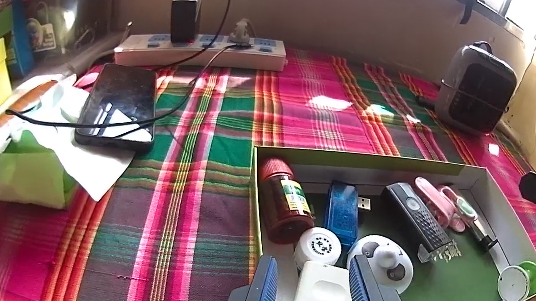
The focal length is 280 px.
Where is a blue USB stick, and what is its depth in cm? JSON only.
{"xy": [340, 219], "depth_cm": 19.3}
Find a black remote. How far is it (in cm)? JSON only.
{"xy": [402, 200], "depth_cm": 21.1}
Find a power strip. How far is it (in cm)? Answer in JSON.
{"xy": [141, 49], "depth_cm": 30.6}
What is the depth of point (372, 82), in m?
0.43
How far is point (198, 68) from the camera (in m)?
0.34
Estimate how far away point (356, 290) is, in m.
0.10
